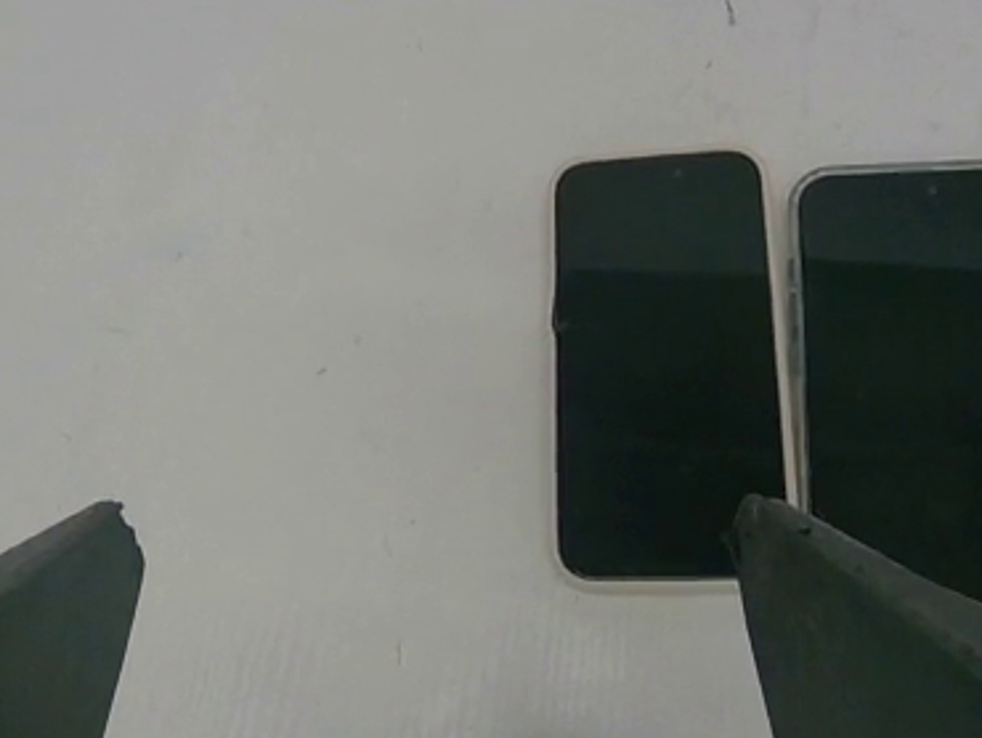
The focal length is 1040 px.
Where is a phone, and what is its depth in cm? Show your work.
Position in the image: (664, 293)
Endpoints: (556, 368), (774, 363)
Apparent size = √((774 - 556)² + (368 - 363)²) = 218 px
Actual size ≈ 6.9 cm
Distance = focal length · actual size / apparent size = 1040 · 6.9 / 218 = 32.9 cm
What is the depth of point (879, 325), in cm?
32.4
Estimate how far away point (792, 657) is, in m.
0.126
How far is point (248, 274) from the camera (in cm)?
38.4
